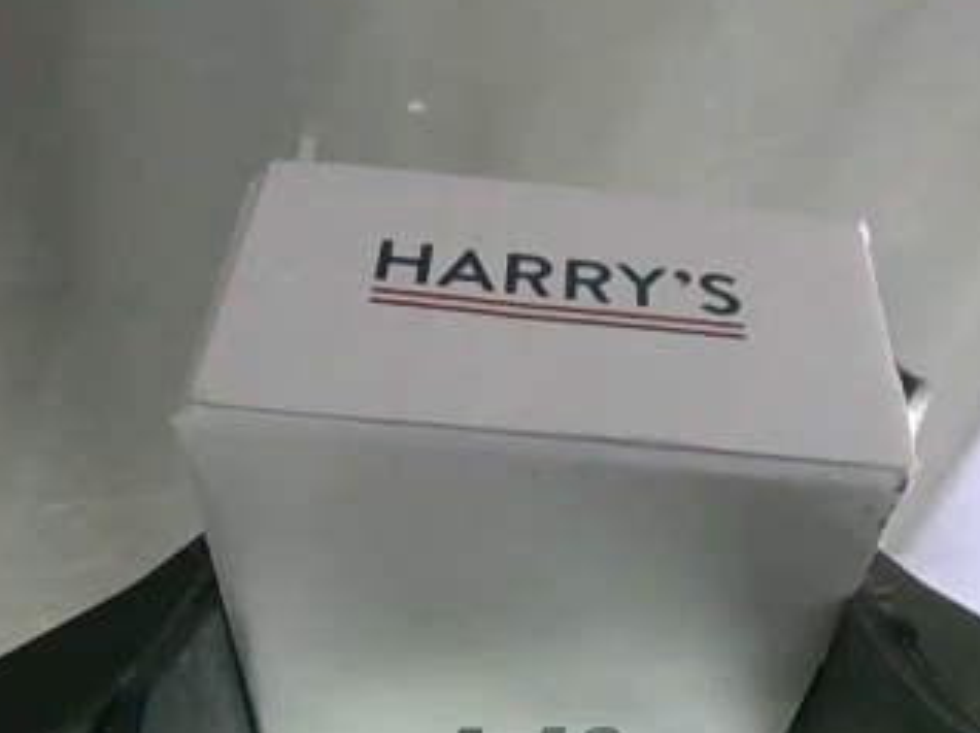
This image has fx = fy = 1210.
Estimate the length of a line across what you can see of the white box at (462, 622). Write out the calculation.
Real size ≈ 5.3 cm
Edges: (226, 598), (817, 660)
Size in pixels = sqrt((817 - 226)^2 + (660 - 598)^2) = 594 px
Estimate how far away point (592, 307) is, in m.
0.097
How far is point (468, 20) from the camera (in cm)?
21.3
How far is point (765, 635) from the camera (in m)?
0.106
